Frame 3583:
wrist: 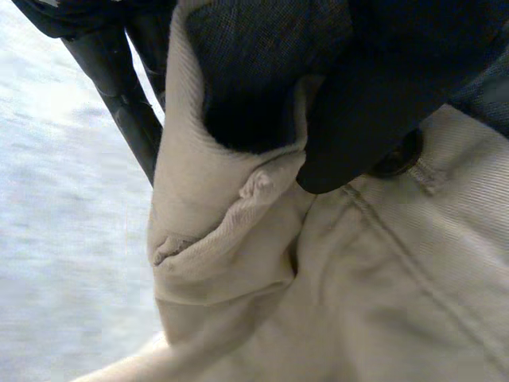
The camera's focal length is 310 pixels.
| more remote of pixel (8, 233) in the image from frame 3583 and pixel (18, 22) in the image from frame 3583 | pixel (18, 22) in the image from frame 3583 |
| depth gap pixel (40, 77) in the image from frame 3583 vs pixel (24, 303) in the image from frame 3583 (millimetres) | 136 |
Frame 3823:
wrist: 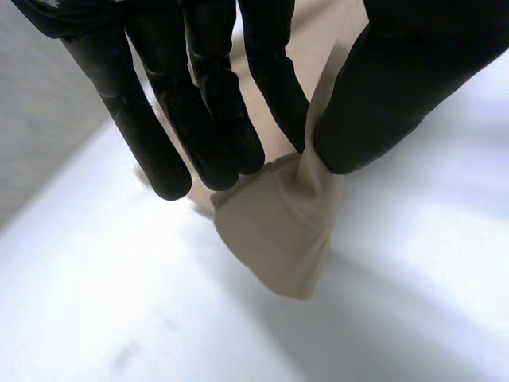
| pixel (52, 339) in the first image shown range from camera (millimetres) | 485 |
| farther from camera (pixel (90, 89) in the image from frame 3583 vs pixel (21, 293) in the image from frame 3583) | pixel (90, 89) in the image from frame 3583 |
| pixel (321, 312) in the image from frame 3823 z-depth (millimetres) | 208 |
